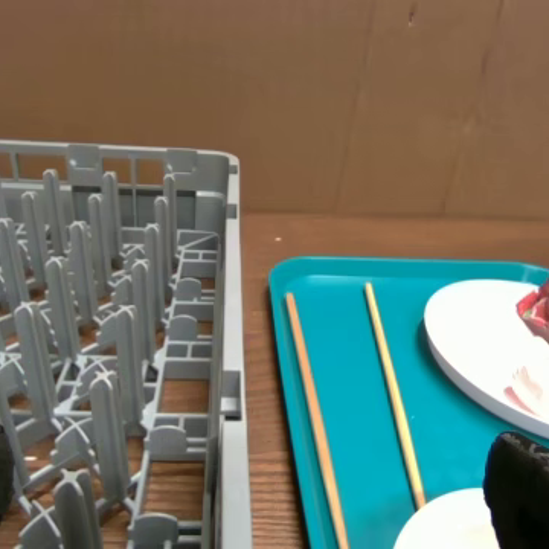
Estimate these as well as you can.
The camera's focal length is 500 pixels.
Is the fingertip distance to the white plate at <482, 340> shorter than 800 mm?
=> Yes.
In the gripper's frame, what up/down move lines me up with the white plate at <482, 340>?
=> Down 151 mm.
